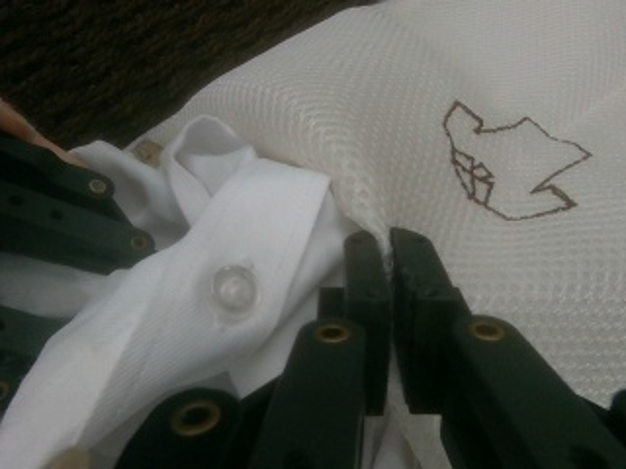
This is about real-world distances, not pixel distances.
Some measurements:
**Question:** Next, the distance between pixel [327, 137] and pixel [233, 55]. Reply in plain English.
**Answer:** From pixel [327, 137] to pixel [233, 55] it is 13.4 cm.

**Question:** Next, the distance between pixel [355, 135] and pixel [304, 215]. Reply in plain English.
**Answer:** From pixel [355, 135] to pixel [304, 215] it is 3.9 cm.

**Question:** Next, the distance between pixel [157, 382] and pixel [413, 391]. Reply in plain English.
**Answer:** From pixel [157, 382] to pixel [413, 391] it is 5.3 cm.

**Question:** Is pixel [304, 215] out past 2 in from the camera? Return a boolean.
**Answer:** True

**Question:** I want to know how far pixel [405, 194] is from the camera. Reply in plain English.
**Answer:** In this image, the depth of pixel [405, 194] is roughly 14.9 cm.

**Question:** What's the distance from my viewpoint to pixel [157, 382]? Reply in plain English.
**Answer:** The distance between the lens and pixel [157, 382] is 9.2 cm.

